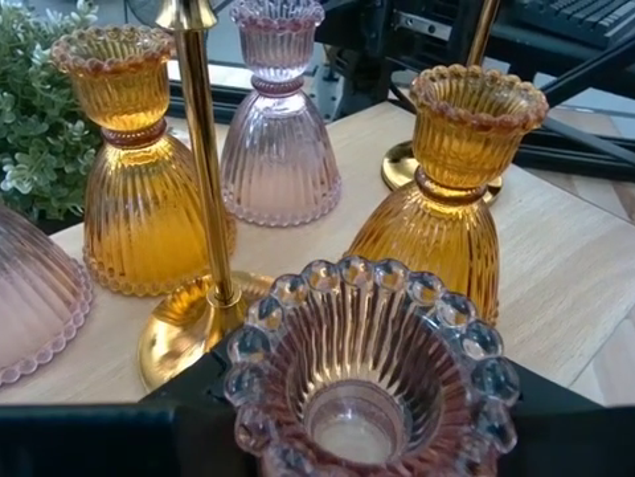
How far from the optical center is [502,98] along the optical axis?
13.2cm

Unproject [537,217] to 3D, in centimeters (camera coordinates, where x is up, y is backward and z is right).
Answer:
(1.1, -22.9, 11.5)

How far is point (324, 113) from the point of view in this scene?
0.536 meters

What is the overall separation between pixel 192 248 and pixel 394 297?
11.3cm

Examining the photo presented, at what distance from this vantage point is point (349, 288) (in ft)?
0.264

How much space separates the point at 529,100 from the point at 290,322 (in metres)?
0.100

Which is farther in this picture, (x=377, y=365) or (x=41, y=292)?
(x=41, y=292)

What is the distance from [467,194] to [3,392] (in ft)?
0.557

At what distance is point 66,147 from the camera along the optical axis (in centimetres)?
25.9

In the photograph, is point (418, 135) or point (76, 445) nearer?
point (76, 445)

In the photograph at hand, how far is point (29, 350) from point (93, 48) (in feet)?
0.342

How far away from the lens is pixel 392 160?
0.818 feet

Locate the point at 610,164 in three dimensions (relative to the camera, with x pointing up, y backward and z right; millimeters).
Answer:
(87, -518, 346)

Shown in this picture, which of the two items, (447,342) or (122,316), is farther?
(122,316)

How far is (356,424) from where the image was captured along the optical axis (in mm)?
84

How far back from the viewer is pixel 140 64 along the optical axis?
0.426 feet

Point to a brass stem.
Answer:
[204, 146]

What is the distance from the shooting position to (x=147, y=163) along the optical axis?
0.156 m
